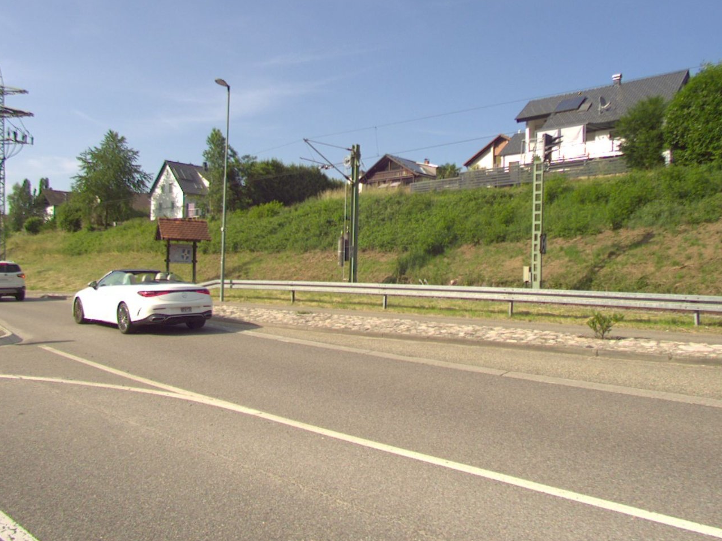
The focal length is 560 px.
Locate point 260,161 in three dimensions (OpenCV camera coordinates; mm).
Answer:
(-12284, -12921, 68593)

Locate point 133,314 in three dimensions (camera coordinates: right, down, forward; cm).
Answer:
(-472, 88, 1165)

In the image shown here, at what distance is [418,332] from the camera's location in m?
11.0

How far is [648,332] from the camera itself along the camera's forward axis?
11098mm

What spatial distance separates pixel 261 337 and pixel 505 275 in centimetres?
1810

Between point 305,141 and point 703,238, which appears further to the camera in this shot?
point 305,141

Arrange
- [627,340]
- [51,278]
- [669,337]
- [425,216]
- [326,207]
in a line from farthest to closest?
1. [326,207]
2. [425,216]
3. [51,278]
4. [669,337]
5. [627,340]

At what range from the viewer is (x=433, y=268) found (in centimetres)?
3037

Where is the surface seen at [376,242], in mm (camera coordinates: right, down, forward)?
(991, -1746, 36500)

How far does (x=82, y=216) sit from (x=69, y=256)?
303 inches

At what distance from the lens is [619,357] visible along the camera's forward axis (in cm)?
878

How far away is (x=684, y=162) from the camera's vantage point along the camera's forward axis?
2857 cm

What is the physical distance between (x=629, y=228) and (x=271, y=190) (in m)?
49.2

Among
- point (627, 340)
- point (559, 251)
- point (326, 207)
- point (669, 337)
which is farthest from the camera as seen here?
point (326, 207)

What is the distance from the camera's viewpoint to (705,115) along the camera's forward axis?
26.9 metres

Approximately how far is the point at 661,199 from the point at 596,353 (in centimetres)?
2039

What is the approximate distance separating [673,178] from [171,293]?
25.4 metres

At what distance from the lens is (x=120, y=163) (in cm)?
7893

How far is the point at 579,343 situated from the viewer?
9473mm

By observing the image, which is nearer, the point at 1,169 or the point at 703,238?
the point at 703,238

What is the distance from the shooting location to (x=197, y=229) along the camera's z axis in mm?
26031

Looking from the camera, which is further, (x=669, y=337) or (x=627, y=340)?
(x=669, y=337)

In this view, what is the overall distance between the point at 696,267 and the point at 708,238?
1928mm
